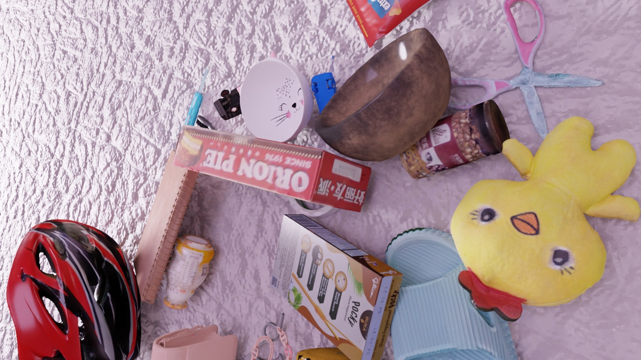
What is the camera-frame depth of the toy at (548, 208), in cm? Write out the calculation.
Edges: (592, 124), (477, 308)
Real size across the view: about 20.3 cm
Apparent size = sqrt((592 - 477)^2 + (308 - 124)^2) = 217 px
Focal length: about 460 px
Depth = focal length * real size / apparent size = 460 * 20.3 / 217 = 43.0 cm
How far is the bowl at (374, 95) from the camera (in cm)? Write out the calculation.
Edges: (330, 147), (444, 52)
Real size across the view: about 16.5 cm
Apparent size = sqrt((444 - 330)^2 + (147 - 52)^2) = 148 px
Depth = focal length * real size / apparent size = 460 * 16.5 / 148 = 51.3 cm
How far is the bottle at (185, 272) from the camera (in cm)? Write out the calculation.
Edges: (198, 236), (174, 308)
Real size across the view: about 11.7 cm
Apparent size = sqrt((198 - 174)^2 + (308 - 236)^2) = 76 px
Depth = focal length * real size / apparent size = 460 * 11.7 / 76 = 70.8 cm
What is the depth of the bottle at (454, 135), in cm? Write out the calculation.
Edges: (400, 158), (506, 122)
Real size across the view: about 12.1 cm
Apparent size = sqrt((506 - 400)^2 + (158 - 122)^2) = 112 px
Depth = focal length * real size / apparent size = 460 * 12.1 / 112 = 49.7 cm
